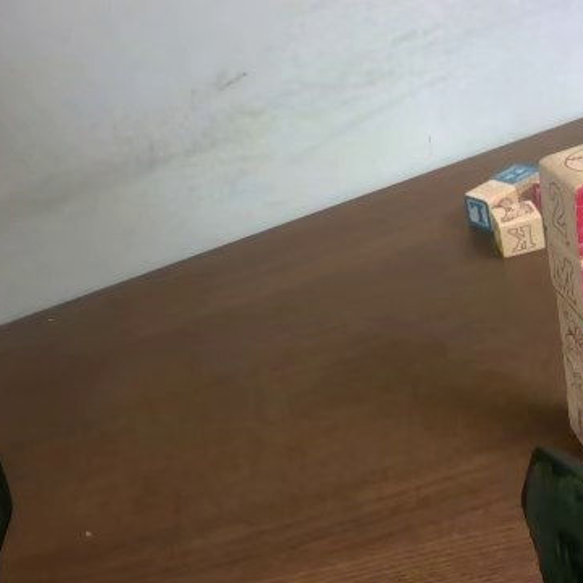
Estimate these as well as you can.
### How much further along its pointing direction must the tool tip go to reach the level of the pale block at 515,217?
The approach depth from the fingertips to the pale block at 515,217 is about 30.8 cm.

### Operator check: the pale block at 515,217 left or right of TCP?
For alignment with the pale block at 515,217, the direction of travel is right.

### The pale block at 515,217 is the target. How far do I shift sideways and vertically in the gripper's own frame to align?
The in-plane displacement from the gripper axis to the pale block at 515,217 amounts to 18.3 cm to the right and 5.0 cm down.

